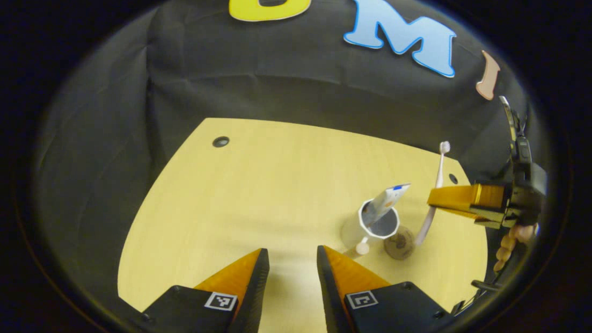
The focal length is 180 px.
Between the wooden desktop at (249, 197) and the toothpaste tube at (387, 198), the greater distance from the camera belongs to the wooden desktop.
